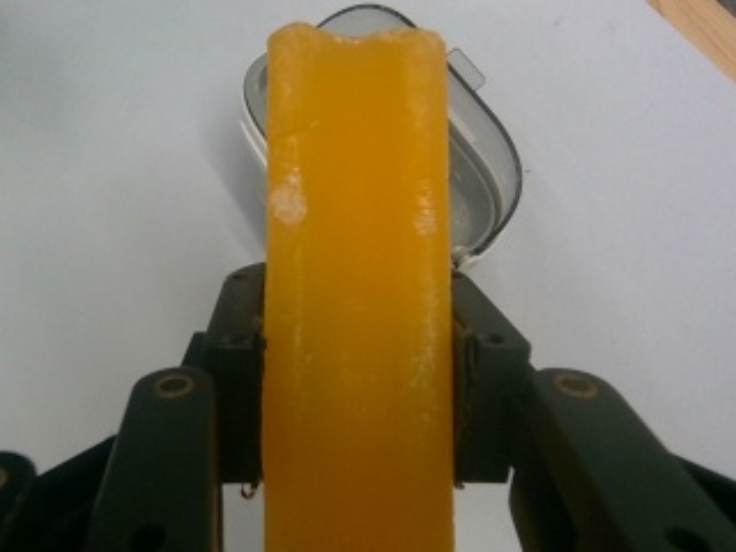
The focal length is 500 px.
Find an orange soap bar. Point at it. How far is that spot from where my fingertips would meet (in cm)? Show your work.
Where the fingertips would meet: pixel (340, 304), depth ≈ 11.2 cm
Orange soap bar: pixel (357, 438), depth ≈ 7.9 cm
Ahead = object depth − fingertip depth = 7.9 − 11.2 = -3.3 cm
Right of the fingertips ≈ 0.0 cm
Down from the fingertips ≈ 1.9 cm
Straight-line distance = √(ahead² + right² + down²) = √((-3.3)² + 0.0² + 1.9²) = 3.8 cm
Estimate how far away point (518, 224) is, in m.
0.25
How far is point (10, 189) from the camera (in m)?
0.26
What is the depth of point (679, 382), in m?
0.22
